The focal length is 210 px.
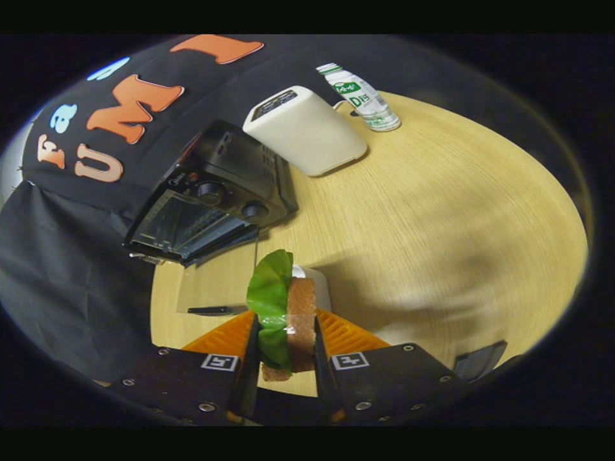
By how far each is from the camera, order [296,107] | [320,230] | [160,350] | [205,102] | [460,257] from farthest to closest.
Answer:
[205,102] → [320,230] → [296,107] → [460,257] → [160,350]

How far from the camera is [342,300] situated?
0.224 meters

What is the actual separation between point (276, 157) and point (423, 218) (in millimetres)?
301

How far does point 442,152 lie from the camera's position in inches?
8.54

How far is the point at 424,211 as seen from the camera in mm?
209

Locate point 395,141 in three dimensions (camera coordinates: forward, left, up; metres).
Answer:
(0.270, -0.135, 0.152)

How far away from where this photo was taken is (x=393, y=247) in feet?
0.711

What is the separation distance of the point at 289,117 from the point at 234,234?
0.808ft

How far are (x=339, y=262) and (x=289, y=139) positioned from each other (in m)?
0.200

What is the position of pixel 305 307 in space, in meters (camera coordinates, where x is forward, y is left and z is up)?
(0.111, 0.000, -0.050)

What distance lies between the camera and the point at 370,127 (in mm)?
309

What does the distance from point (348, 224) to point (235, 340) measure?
209mm

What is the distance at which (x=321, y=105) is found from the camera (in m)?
0.226

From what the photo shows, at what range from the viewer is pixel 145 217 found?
0.939 feet

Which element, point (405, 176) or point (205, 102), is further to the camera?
point (205, 102)

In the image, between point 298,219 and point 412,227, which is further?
point 298,219

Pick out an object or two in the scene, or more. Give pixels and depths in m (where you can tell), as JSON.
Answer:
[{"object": "black cloth booth wall", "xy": [56, 269]}, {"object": "small clear plastic bottle", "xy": [360, 96]}, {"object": "sandwich", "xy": [289, 320], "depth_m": 0.104}, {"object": "black toaster oven", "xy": [216, 198], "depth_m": 0.236}, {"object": "pale wood-grain table", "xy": [446, 205], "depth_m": 0.195}, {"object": "cream-coloured rounded box-shaped appliance", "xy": [305, 131], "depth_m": 0.255}]

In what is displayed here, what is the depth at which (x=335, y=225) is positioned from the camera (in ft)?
0.903
